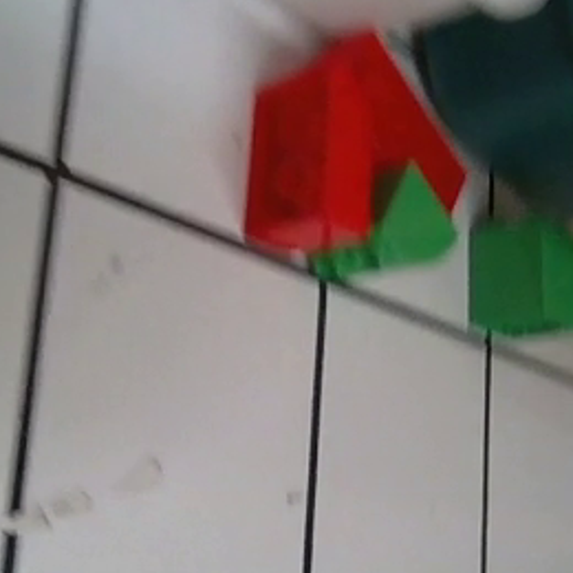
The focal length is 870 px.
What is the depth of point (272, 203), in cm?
25.0
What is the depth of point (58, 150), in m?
0.21
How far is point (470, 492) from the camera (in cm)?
32.9
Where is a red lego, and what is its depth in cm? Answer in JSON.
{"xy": [314, 164], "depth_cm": 24.1}
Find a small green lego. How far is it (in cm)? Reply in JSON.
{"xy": [523, 263], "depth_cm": 32.5}
